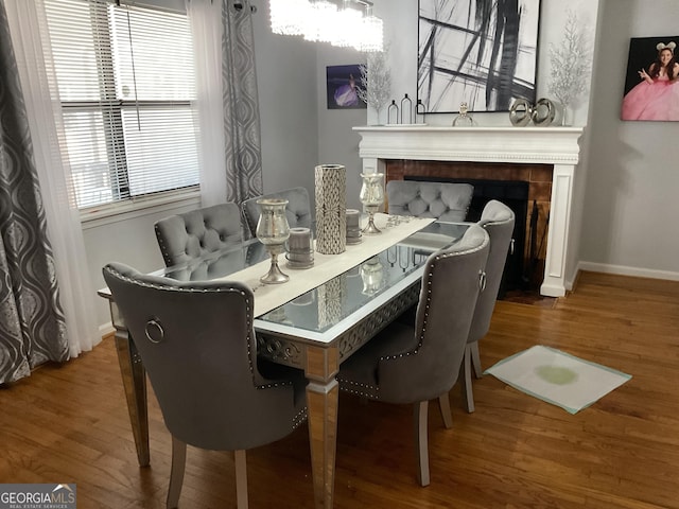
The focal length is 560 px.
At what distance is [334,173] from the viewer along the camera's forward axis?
2387 millimetres

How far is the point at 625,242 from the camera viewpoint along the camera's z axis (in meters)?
4.62

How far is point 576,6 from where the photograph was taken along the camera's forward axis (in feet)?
12.5

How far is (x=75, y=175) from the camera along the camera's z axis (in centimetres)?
333

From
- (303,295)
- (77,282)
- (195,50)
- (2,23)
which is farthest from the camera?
(195,50)

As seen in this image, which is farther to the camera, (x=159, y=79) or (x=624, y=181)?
(x=624, y=181)

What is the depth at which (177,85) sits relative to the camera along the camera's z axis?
3.88 metres

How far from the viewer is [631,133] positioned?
438 centimetres

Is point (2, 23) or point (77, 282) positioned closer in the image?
point (2, 23)

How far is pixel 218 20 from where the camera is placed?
3.93 metres

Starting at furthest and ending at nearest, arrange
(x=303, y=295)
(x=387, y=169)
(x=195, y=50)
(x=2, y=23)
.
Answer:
(x=387, y=169) > (x=195, y=50) > (x=2, y=23) > (x=303, y=295)

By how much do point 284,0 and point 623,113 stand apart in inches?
131

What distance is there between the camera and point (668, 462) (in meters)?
2.26

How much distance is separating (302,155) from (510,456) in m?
3.61

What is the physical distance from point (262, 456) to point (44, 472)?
2.82 ft

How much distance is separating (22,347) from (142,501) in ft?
4.41

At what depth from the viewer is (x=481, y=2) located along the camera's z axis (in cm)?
408

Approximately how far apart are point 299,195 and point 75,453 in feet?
6.04

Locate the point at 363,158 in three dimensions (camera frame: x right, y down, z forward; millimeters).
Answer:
(195, -784, 4594)

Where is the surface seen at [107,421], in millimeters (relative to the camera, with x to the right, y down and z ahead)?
(-1070, 771, 2596)

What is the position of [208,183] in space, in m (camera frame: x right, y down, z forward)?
(-0.97, -0.52, 4.14)

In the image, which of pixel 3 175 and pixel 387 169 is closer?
pixel 3 175

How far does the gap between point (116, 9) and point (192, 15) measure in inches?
22.0
